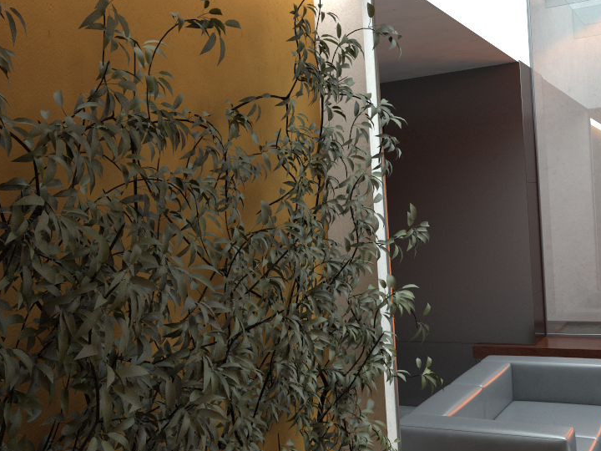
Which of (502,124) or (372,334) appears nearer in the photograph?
(372,334)

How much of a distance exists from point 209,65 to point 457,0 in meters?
2.56

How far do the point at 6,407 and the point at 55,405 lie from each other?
1.57ft

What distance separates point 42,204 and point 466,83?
5328mm

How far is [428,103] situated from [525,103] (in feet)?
2.72

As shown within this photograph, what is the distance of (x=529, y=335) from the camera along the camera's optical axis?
6272mm

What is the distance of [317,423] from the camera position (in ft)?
9.61

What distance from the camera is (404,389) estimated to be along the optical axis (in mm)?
6856

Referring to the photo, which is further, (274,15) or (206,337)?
(274,15)

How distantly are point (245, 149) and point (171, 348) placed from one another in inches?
39.5

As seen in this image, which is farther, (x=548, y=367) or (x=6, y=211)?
(x=548, y=367)

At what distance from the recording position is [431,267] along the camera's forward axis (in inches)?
263

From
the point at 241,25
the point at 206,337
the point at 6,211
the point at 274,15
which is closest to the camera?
the point at 6,211

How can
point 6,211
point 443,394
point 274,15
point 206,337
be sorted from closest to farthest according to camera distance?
1. point 6,211
2. point 206,337
3. point 274,15
4. point 443,394

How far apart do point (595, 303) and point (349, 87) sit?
4218mm

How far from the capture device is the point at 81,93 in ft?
6.82

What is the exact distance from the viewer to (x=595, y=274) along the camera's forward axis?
6.45 metres

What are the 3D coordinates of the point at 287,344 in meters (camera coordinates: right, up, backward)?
(-0.04, -0.36, -2.23)

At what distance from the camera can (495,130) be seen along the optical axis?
6355 millimetres

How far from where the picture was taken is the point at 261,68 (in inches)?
123

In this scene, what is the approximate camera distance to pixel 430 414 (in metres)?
4.11

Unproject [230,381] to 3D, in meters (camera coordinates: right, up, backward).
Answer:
(-0.18, -0.41, -1.94)

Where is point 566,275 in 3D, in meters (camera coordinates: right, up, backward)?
(2.36, -0.44, -6.57)
